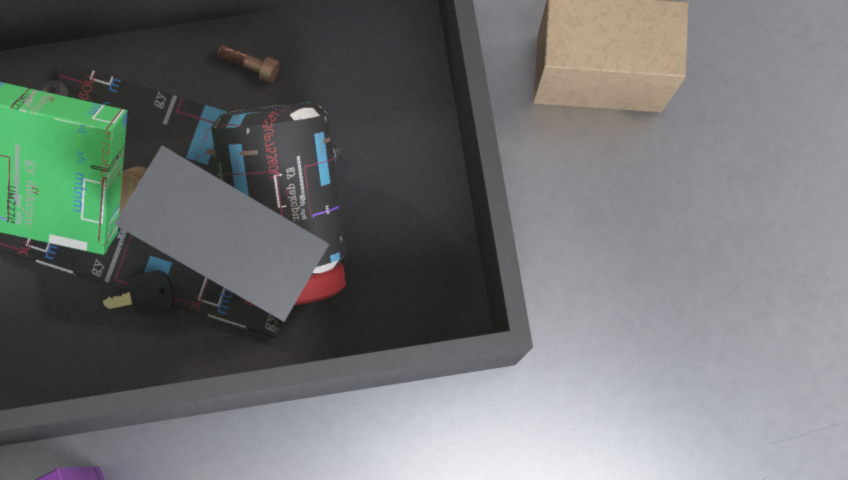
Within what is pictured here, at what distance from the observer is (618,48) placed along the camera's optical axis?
2.180ft

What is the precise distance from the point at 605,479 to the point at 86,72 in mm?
409

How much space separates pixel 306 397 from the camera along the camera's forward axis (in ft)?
2.27

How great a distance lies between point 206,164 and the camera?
71.3 cm

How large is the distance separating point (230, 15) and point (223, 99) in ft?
0.18

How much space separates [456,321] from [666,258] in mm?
137

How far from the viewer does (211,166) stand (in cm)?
71.2

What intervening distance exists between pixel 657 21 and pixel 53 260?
0.39 metres

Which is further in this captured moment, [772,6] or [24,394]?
[772,6]

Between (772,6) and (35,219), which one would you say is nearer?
(35,219)

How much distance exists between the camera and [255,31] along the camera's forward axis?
73.9cm

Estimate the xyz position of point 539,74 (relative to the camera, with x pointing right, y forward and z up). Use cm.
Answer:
(7.0, 69.9, 10.1)

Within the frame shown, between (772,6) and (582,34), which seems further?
(772,6)

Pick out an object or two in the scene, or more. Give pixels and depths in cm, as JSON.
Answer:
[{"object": "box", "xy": [611, 53], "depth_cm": 66.4}, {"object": "bolt", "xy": [252, 63], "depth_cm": 72.3}]

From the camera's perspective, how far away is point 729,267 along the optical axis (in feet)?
2.34

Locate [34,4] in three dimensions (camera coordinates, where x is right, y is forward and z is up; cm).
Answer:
(-23.1, 67.8, 13.9)

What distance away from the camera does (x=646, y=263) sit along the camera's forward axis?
71.4 cm

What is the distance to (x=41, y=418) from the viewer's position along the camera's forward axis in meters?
0.58
